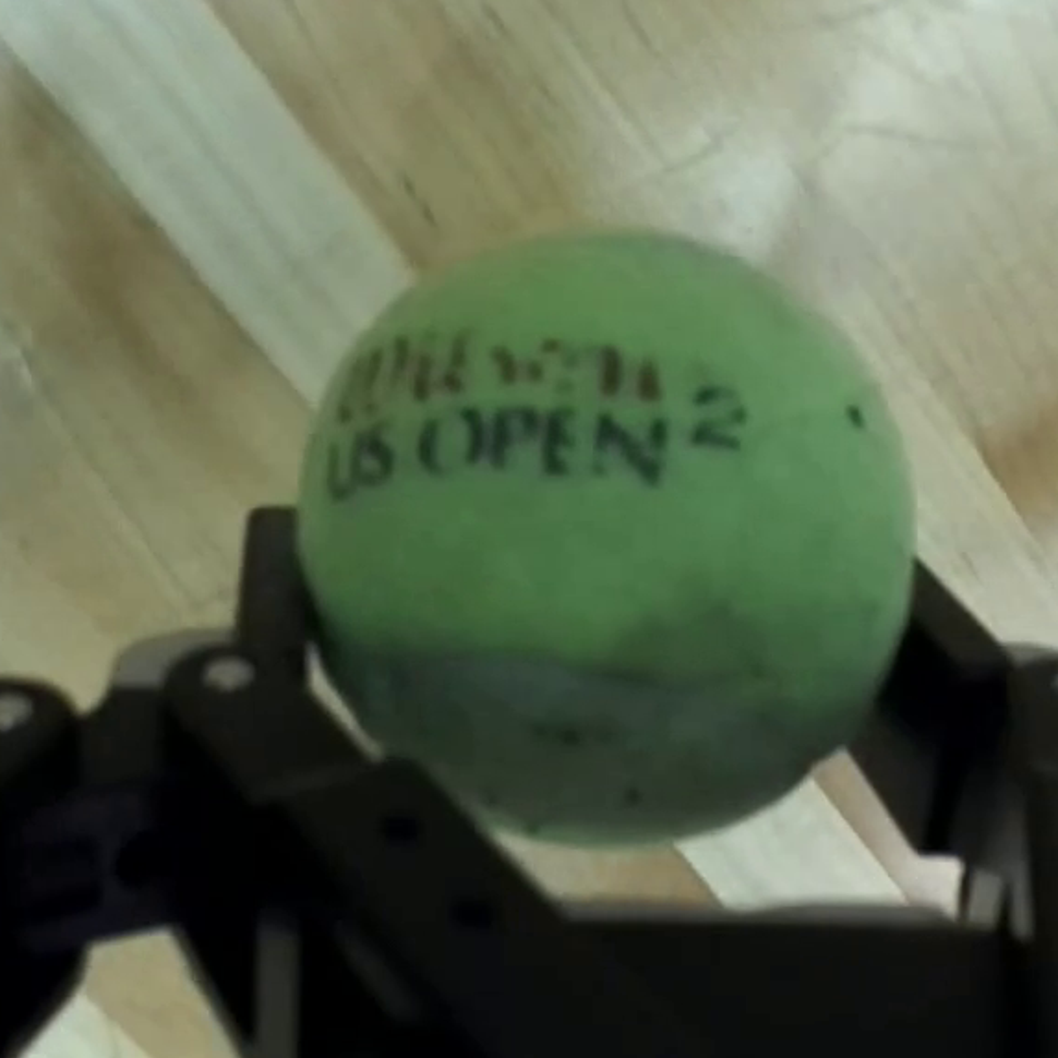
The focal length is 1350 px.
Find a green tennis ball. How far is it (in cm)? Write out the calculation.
Pixel: (604, 532)
Edges: (296, 537), (914, 537)
Apparent size = 914 − 296 = 618 px
Physical size ≈ 5.9 cm
Distance = focal length × physical size ÷ apparent size = 1350 × 5.9 ÷ 618 = 12.9 cm
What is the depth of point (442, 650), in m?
0.124
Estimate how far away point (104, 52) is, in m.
0.202
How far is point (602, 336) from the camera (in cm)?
12.4
